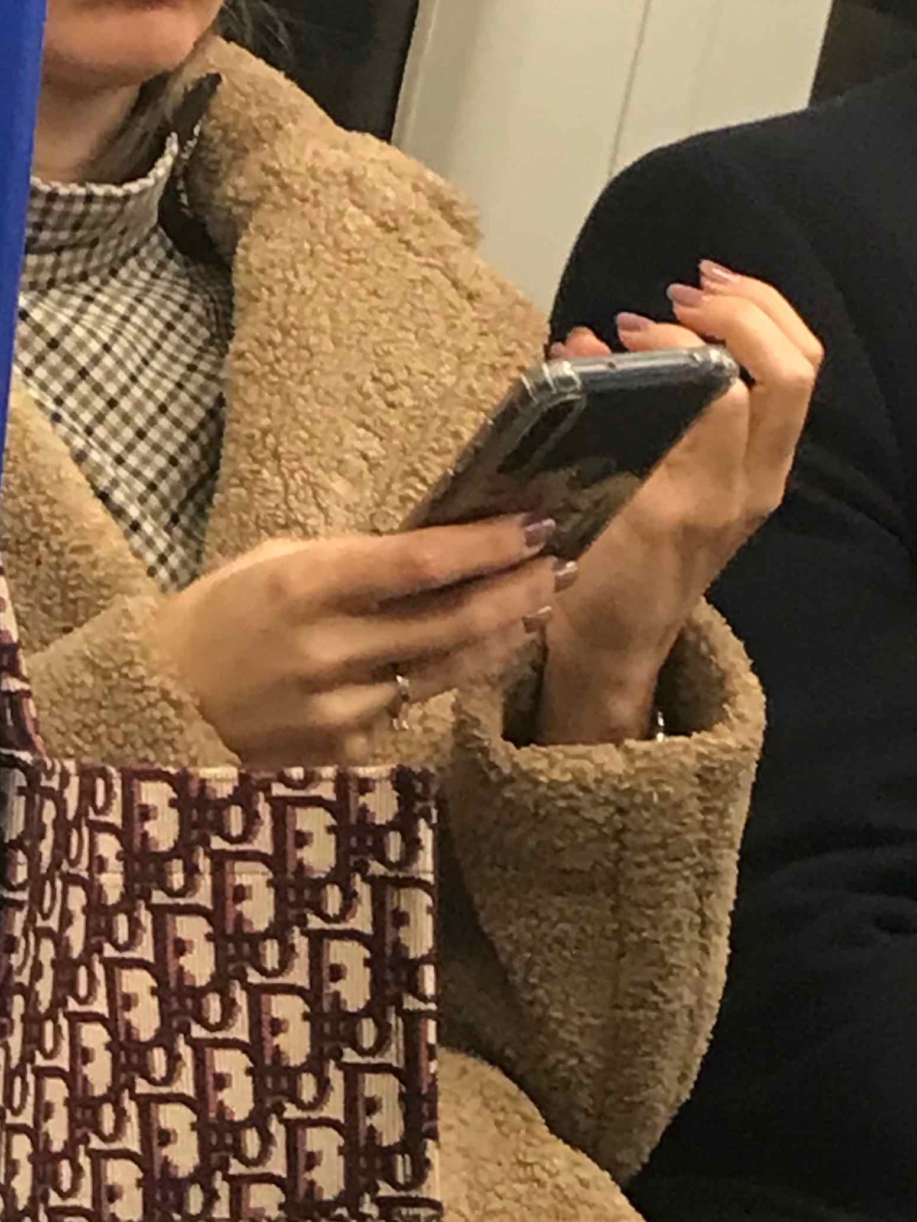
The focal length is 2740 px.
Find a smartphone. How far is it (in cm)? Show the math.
Pixel: (578, 440)
Opposite edges: (405, 528), (730, 357)
Apparent size = √((730 − 405)² + (528 − 357)²) = 367 px
True size ≈ 15.0 cm
Depth = focal length × true size / apparent size = 2740 × 15.0 / 367 = 112.0 cm
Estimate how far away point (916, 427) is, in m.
1.555
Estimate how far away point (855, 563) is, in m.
1.527
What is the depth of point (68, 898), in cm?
108.3
